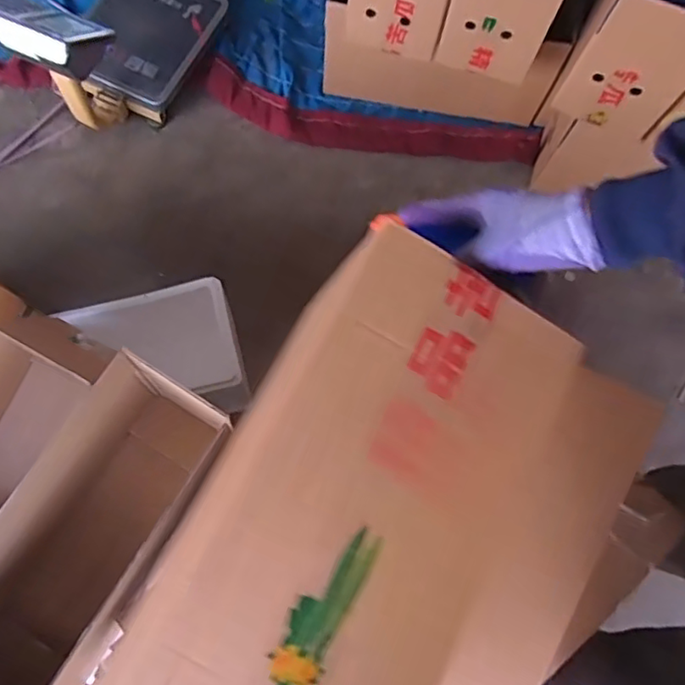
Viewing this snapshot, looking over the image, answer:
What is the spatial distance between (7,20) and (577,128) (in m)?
1.04

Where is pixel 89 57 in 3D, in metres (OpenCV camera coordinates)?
(-0.463, -0.519, 1.069)

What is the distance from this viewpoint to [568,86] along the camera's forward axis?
3.625 ft

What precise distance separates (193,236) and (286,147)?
0.977ft

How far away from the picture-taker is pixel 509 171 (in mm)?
1377

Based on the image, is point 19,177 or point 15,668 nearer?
point 15,668

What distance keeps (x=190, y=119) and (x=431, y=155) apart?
569 millimetres

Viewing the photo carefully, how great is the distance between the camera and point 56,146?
1.36m

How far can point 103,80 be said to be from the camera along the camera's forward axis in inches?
51.46

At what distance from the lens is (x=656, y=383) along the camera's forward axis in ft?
4.25

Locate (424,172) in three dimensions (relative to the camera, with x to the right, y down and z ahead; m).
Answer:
(0.176, -0.376, 1.367)

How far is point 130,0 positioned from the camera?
139.3cm

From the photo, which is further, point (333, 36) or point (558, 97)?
point (333, 36)

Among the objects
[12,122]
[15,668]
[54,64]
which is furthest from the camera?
[12,122]

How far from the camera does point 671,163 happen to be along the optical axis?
389mm

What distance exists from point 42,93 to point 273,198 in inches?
25.91

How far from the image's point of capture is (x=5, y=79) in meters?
1.41

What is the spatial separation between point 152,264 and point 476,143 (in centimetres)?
78.4

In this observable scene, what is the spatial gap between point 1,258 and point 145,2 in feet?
2.25

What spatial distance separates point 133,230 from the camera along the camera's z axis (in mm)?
1337

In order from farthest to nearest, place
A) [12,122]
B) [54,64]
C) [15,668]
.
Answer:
[12,122] → [54,64] → [15,668]

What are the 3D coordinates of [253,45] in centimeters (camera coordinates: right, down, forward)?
(-22.1, -71.5, 145.4)

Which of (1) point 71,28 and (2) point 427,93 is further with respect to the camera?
(2) point 427,93
